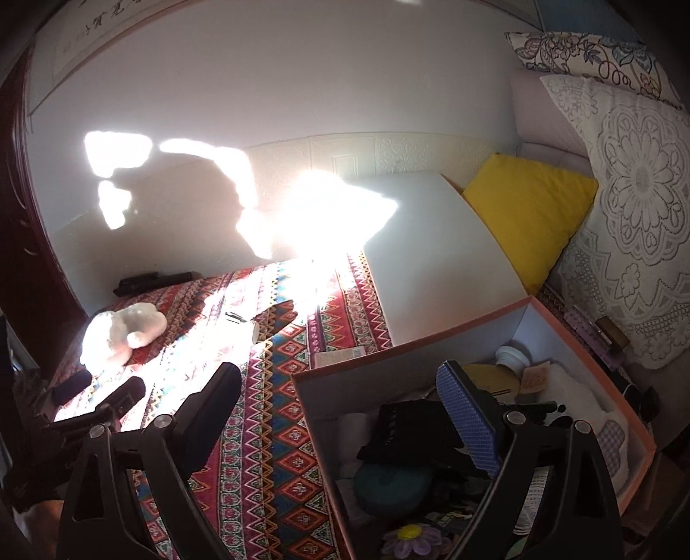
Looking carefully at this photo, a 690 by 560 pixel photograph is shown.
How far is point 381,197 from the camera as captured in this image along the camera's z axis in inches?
23.01

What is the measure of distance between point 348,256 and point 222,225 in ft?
1.123

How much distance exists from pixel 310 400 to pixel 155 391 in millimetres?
313

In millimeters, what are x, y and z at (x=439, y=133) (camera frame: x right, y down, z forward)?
(271, -433, 588)

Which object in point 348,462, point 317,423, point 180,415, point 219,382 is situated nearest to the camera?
point 180,415

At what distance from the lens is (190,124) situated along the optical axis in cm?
46.1

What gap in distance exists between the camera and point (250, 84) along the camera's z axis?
44.1 cm

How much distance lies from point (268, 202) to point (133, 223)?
15.77 inches

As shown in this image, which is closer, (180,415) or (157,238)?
(180,415)

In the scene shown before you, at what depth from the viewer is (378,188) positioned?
0.605 m

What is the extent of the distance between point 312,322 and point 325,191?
1.173 feet

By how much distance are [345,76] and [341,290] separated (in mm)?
508

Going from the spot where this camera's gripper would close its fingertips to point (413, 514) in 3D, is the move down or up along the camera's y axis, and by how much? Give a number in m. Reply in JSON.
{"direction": "down", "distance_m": 0.165}

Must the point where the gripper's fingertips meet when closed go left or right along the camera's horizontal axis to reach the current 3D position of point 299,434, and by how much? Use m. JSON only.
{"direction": "left", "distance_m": 0.052}

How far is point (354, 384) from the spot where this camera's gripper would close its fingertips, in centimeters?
16.0

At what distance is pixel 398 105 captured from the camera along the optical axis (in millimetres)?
532

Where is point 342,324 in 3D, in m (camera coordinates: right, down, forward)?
(0.006, 0.056, 0.464)

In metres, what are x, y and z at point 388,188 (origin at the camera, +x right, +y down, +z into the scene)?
(0.119, -0.253, 0.602)

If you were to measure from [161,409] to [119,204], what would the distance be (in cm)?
56.7

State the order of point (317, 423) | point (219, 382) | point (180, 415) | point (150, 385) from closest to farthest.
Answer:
point (180, 415) → point (219, 382) → point (317, 423) → point (150, 385)

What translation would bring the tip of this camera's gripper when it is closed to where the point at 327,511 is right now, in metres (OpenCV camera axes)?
(-0.014, 0.207, 0.091)

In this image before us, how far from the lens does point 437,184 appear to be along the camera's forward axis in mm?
609

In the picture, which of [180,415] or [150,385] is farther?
[150,385]

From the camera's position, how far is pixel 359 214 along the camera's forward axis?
0.558 meters

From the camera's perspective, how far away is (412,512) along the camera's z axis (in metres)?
0.170

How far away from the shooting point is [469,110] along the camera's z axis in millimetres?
548
